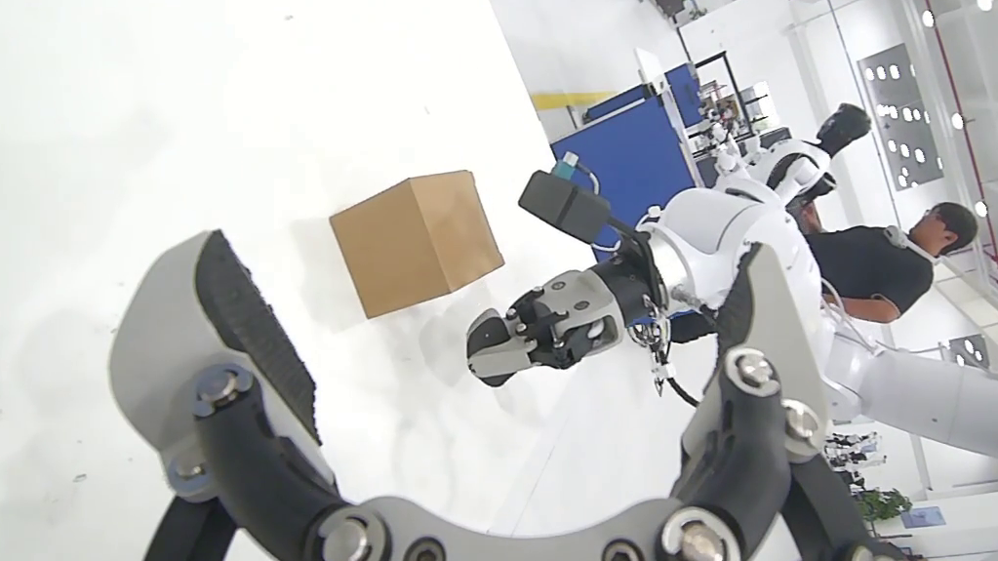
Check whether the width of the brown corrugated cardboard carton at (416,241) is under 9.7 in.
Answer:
Yes
